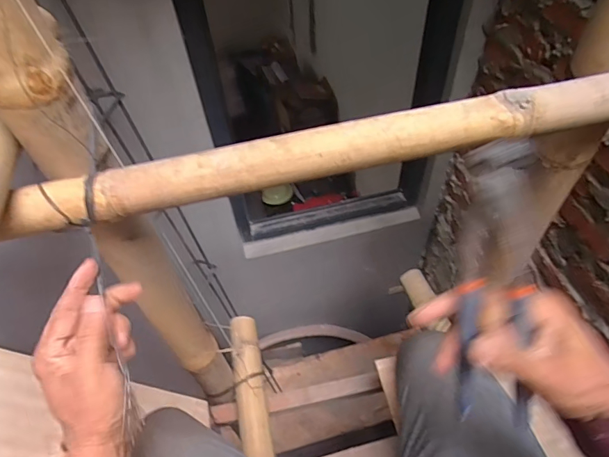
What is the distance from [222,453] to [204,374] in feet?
0.978

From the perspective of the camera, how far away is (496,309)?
301 mm

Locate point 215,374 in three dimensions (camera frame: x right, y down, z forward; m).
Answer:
(-0.169, 0.276, 0.787)

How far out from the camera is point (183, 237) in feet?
3.564

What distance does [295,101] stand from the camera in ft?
8.108

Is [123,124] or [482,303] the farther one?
[123,124]

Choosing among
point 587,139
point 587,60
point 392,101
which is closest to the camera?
point 587,60

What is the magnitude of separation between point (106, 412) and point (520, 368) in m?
0.295

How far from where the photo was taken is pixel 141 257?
52.6cm

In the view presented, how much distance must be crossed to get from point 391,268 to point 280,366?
24.92 inches

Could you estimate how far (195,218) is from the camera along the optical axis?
1622mm

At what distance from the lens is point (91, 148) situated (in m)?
0.368

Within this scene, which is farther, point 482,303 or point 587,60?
point 587,60

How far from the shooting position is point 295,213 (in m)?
1.484

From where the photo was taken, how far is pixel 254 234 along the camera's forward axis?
57.63 inches

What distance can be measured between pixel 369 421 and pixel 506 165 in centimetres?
169.1

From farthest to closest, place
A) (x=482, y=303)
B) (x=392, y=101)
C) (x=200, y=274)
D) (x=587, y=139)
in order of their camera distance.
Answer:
(x=392, y=101) → (x=200, y=274) → (x=587, y=139) → (x=482, y=303)

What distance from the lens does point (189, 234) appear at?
3.574 ft

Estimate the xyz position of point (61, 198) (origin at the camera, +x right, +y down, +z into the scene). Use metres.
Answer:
(-0.212, -0.026, 0.359)

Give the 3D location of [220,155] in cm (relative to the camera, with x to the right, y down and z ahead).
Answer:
(-7.6, -6.5, 37.2)

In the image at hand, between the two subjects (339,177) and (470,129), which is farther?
(339,177)

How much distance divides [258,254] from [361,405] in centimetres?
81.1

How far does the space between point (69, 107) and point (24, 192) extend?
0.283 ft
